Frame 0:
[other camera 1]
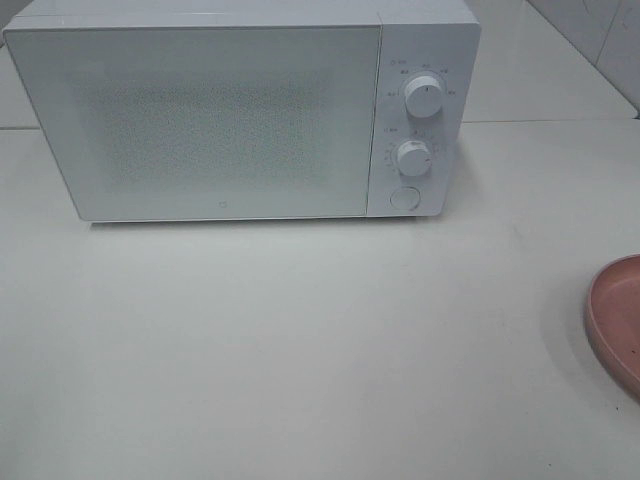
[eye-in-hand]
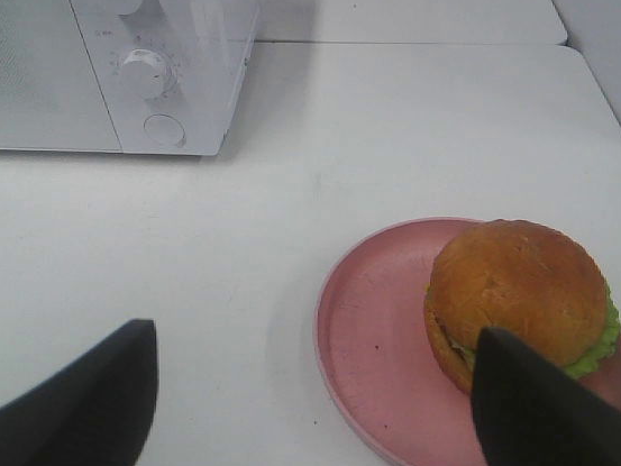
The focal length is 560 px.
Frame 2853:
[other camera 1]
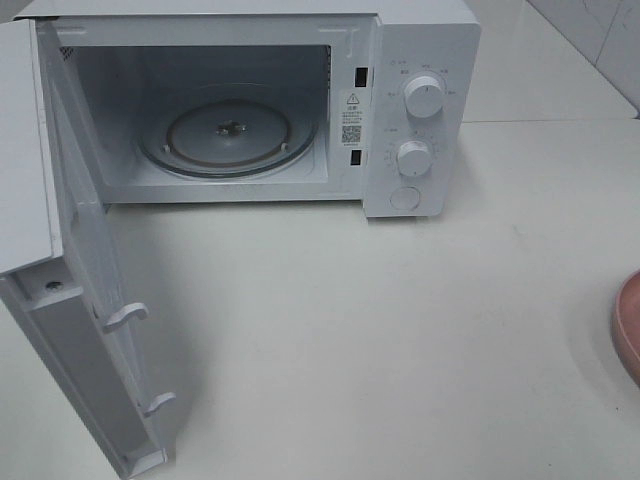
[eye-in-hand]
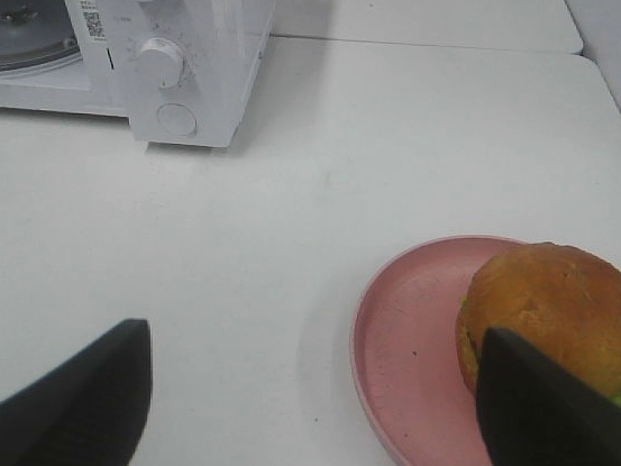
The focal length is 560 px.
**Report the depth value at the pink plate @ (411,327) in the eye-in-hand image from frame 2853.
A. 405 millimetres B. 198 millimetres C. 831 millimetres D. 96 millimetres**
A

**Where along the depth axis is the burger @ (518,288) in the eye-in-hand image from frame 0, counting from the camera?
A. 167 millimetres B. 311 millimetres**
B

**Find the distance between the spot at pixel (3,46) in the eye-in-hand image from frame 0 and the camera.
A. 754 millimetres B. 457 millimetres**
B

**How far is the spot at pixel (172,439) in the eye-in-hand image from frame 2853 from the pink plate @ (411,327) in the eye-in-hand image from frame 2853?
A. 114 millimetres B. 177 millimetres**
B

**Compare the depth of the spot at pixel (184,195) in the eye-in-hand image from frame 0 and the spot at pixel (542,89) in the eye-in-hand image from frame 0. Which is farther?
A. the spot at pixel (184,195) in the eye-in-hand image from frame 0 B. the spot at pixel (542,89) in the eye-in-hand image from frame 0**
B

